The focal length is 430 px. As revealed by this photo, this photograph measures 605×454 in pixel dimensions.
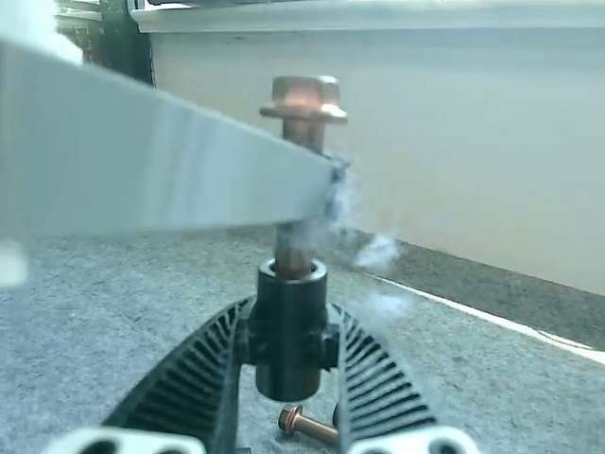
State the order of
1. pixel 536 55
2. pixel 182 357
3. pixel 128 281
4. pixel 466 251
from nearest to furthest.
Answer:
1. pixel 182 357
2. pixel 536 55
3. pixel 128 281
4. pixel 466 251

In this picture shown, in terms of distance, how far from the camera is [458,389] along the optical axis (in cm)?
30.7

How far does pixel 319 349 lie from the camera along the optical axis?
0.390 feet

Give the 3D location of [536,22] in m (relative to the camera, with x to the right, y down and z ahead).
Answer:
(0.194, -0.179, 0.371)

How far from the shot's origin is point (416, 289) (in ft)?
1.417

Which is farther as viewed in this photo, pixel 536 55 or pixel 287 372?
pixel 536 55

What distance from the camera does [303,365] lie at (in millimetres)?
119

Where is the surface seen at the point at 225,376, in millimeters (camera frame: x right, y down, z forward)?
(-20, 34, 96)

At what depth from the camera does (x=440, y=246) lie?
0.514 meters

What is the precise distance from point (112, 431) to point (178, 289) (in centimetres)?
37.2

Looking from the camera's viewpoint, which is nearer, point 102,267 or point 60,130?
point 60,130

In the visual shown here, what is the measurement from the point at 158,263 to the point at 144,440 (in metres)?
0.439

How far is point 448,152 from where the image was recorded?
1.561 feet

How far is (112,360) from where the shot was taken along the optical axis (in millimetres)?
334

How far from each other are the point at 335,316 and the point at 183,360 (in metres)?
0.044

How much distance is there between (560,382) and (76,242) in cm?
53.3

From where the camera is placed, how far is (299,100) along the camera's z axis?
0.106 m

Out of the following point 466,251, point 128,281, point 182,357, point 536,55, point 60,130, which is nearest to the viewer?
point 60,130

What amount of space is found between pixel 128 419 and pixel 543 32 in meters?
0.446

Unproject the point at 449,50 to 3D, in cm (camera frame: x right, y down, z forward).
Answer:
(14.0, -18.2, 44.1)

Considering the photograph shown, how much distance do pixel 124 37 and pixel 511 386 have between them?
708mm

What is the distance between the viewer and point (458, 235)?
1.634ft

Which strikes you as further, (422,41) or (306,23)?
(306,23)
